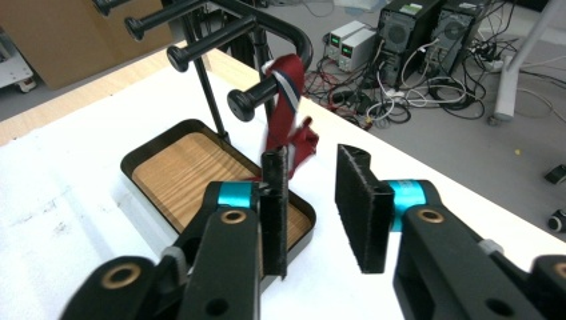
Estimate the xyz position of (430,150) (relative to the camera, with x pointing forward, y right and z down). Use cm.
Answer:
(120.0, 61.4, -4.2)

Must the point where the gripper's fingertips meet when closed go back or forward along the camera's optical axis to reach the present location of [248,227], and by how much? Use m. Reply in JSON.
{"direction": "back", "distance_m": 0.046}

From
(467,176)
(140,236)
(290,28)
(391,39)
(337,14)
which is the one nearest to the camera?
(290,28)

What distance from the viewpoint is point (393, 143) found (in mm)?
1228

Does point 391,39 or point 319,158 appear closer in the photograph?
point 319,158

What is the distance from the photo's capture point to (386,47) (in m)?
1.36

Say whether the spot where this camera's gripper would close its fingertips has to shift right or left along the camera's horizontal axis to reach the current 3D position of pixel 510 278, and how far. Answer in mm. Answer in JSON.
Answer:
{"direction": "right", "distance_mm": 40}

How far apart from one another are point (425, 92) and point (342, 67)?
1.453ft

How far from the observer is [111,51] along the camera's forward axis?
65.19 inches

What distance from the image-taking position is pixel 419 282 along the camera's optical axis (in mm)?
65

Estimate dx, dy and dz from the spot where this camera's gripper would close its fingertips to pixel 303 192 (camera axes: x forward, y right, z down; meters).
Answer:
(0.193, 0.013, 0.026)

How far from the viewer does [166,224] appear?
0.922 feet

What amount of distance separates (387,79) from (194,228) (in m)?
1.55

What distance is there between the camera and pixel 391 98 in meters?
1.38

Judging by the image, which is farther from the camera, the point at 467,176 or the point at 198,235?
the point at 467,176

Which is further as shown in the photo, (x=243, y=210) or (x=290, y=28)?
(x=290, y=28)

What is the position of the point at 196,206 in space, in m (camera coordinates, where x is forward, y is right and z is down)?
(0.286, -0.085, 0.045)

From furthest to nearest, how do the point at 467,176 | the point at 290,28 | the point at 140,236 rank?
the point at 467,176
the point at 140,236
the point at 290,28

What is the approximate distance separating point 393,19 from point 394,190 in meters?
1.41

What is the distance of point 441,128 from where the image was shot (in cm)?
127.7

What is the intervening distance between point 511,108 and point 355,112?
663 mm

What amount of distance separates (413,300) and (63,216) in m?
0.34

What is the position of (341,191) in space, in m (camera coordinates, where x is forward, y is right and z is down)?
(0.108, 0.022, 0.012)

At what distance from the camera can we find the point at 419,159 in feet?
3.83

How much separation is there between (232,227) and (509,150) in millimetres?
1472

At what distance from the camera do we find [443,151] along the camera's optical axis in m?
1.19

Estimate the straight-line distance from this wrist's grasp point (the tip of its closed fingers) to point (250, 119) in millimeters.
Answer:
33
